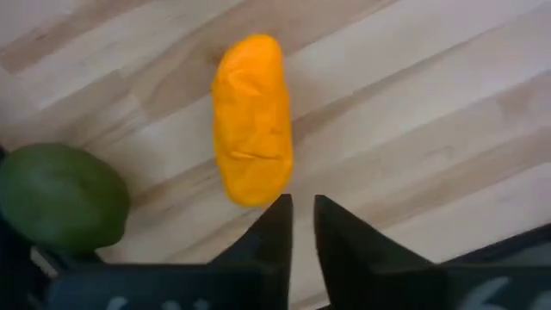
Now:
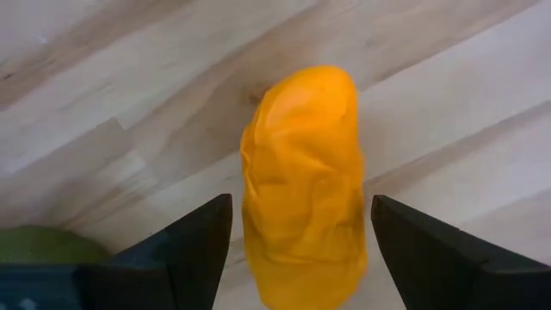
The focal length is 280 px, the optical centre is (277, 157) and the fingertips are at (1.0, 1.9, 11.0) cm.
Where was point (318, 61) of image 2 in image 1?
[258, 32]
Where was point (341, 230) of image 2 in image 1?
[272, 136]
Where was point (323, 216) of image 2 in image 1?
[260, 125]
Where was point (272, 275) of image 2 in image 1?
[231, 168]
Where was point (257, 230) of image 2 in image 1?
[221, 138]
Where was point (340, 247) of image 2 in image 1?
[272, 148]
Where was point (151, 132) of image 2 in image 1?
[143, 80]
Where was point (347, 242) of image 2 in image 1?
[277, 145]
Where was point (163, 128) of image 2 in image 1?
[153, 78]
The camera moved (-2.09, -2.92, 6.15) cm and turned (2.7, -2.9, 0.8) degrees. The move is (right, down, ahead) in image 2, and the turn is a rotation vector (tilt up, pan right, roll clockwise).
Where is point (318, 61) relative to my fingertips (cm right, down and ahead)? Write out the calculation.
Same point in image 1: (258, 32)
Lens distortion: small
With the camera's turn undone = (258, 32) rotated by (-2.7, 2.9, -0.8) degrees = (271, 48)
Parallax in x = 271 - 318 = -47 px
Pixels from centre = 271 - 277 = -6 px
Depth = (focal length * move right - pixels from centre * move ahead) / parallax = (280 * (-2.09) - (-6) * 6.15) / (-47) = (-585.2 - (-36.9)) / (-47) = -548.3 / (-47) = 11.7 cm
Right of the camera = (x - centre x) * depth / focal length = (318 - 277) * 11.7 / 280 = 1.7 cm
Down from the camera = (y - centre y) * depth / focal length = (61 - 157) * 11.7 / 280 = -4.0 cm
Offset = (right, down, depth) - fingertips = (1.7, -4.0, 11.7) - (1.0, 1.9, 11.0) = (0.7, -5.9, 0.7) cm
Would the fingertips close on that exact spot? no
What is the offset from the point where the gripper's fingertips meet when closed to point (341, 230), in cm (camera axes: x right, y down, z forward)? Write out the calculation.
Same point in image 1: (272, 136)
Lens distortion: small
With the camera's turn undone = (272, 136) rotated by (-2.7, 2.9, -0.8) degrees = (286, 149)
Parallax in y = 149 - 230 = -81 px
Pixels from centre = 149 - 157 = -8 px
Depth = (focal length * move down - pixels from centre * move ahead) / parallax = (280 * (-2.92) - (-8) * 6.15) / (-81) = (-817.6 - (-49.2)) / (-81) = -768.4 / (-81) = 9.5 cm
Right of the camera = (x - centre x) * depth / focal length = (341 - 277) * 9.5 / 280 = 2.2 cm
Down from the camera = (y - centre y) * depth / focal length = (230 - 157) * 9.5 / 280 = 2.5 cm
Offset = (right, down, depth) - fingertips = (2.2, 2.5, 9.5) - (1.0, 1.9, 11.0) = (1.2, 0.6, -1.5) cm
Would the fingertips close on that exact spot? yes
